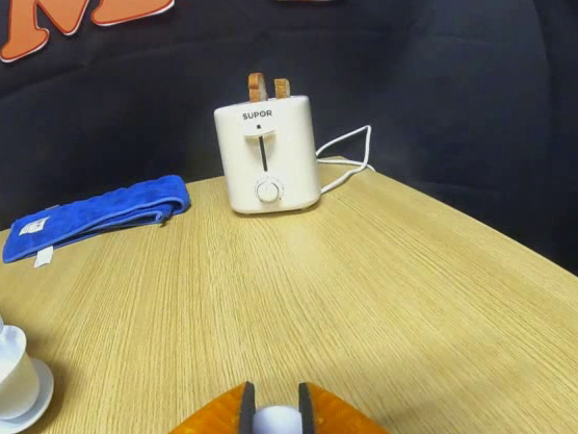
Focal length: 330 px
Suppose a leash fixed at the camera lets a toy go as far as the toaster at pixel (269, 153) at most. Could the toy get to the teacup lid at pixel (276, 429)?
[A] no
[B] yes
[B] yes
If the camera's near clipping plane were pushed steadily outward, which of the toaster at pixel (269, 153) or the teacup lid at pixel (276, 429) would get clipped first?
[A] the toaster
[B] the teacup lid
[B] the teacup lid
